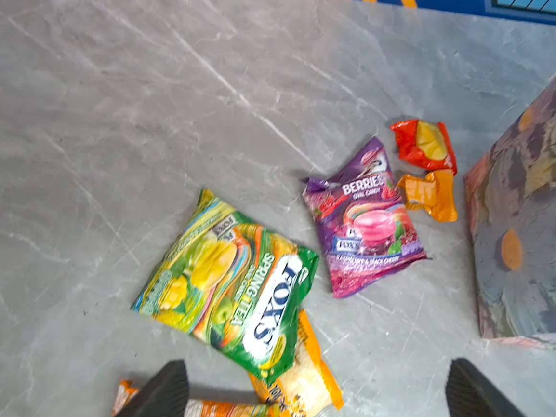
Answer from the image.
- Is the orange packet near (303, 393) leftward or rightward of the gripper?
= left
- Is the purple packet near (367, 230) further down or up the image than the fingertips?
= up
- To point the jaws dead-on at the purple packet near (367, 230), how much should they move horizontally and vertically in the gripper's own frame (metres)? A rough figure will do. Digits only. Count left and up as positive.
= (-0.06, -0.11)
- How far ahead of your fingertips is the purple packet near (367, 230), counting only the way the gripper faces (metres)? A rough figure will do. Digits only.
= 0.25
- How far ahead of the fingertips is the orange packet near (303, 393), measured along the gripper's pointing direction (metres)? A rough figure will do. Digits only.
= 0.14
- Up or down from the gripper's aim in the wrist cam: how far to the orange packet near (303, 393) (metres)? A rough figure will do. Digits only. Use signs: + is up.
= -0.21
